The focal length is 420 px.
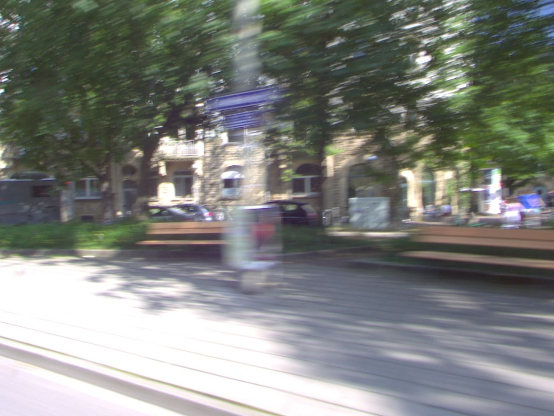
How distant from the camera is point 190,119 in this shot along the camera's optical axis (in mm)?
13389

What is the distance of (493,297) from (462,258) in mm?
1315

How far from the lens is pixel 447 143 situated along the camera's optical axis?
11.4m

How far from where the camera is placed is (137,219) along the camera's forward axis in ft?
40.5

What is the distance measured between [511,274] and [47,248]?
10241 millimetres

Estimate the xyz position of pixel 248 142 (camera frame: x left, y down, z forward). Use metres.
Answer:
(0.43, -0.92, 6.09)

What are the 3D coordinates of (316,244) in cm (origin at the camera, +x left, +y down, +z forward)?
(-91, 83, 1008)

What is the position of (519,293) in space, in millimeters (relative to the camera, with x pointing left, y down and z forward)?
(-3294, 1132, 6181)

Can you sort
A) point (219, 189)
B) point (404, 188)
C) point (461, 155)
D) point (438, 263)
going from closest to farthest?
point (438, 263) < point (461, 155) < point (404, 188) < point (219, 189)

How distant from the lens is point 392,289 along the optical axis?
21.3 feet

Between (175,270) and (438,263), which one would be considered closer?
(438,263)

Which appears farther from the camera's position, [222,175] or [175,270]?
[222,175]

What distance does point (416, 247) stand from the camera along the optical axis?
782 cm

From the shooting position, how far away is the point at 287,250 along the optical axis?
31.0ft

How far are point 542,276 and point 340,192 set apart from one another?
20285mm

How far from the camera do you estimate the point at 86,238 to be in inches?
412

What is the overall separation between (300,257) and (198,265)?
2222 millimetres

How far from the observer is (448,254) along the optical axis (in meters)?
7.43

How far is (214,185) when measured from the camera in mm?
28466

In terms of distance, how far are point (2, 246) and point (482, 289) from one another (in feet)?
36.8

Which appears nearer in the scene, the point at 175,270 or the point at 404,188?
the point at 175,270

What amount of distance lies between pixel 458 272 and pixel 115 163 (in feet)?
75.9

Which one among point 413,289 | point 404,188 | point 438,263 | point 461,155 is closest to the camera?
point 413,289
